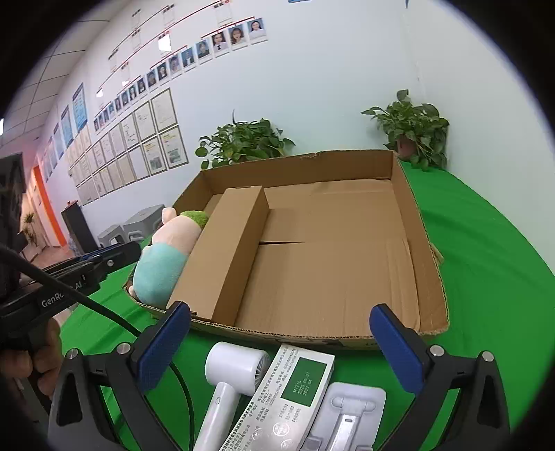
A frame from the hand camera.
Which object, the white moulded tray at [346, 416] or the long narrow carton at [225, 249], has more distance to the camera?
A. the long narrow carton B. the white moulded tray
A
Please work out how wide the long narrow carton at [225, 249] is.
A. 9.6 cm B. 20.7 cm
A
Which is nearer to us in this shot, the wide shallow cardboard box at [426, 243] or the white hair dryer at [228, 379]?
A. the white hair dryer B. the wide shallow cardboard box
A
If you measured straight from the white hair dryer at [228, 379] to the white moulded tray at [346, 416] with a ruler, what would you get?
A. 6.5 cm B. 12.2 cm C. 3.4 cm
B
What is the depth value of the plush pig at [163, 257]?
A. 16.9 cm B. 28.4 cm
B
